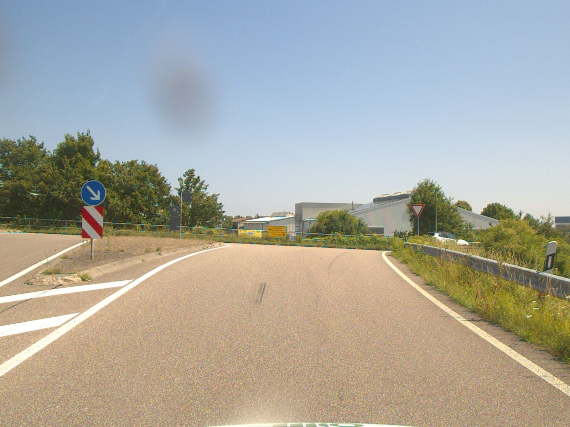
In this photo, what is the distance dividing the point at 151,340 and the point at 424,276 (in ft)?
32.5

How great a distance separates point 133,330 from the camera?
7.24m

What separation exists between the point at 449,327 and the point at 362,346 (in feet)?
6.37

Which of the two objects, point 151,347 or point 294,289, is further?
point 294,289

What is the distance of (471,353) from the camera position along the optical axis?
6.50 metres

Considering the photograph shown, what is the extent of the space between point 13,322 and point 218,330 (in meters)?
2.72

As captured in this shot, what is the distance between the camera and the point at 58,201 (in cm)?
5267

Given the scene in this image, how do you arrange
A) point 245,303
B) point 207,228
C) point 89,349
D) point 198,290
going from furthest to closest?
point 207,228 > point 198,290 > point 245,303 > point 89,349

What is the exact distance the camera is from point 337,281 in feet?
42.0

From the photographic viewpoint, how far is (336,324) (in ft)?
26.0

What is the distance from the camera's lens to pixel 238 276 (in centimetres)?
1290

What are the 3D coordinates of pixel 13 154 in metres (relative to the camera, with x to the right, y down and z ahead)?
(-25.15, -5.18, 53.32)

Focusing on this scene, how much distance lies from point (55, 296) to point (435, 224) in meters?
51.6

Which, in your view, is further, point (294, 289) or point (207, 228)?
point (207, 228)

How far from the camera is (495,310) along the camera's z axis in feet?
29.7

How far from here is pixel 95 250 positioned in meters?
16.5

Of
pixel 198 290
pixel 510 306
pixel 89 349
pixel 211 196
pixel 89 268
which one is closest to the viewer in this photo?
pixel 89 349

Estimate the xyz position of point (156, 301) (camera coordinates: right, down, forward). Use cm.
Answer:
(-207, 135, 930)

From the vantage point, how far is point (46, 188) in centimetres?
5160

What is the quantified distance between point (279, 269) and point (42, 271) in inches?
223

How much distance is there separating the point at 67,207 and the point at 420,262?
41.2 metres

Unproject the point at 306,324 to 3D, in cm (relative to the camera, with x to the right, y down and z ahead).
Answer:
(30, 143, 782)

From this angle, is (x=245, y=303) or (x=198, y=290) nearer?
(x=245, y=303)
